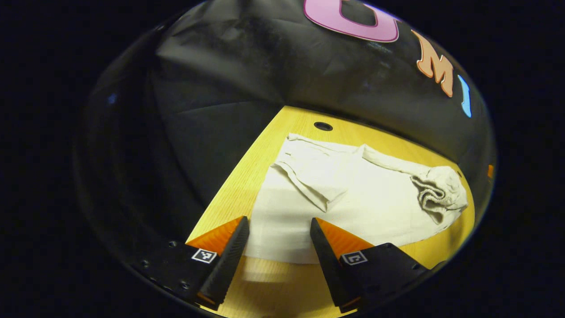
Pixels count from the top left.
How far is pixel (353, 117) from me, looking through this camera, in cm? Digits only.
42.6
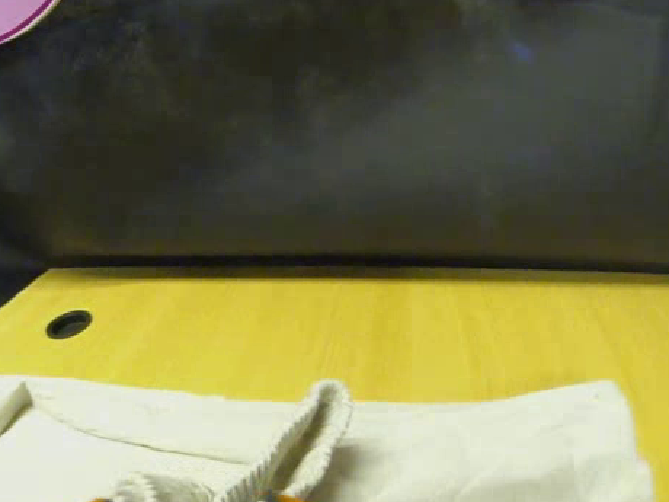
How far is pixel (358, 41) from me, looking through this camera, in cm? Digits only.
40.0
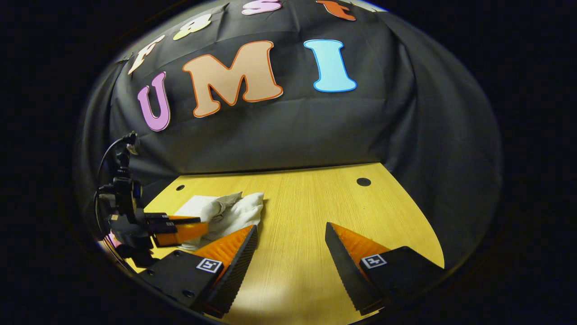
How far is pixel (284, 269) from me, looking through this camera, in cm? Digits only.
25.8
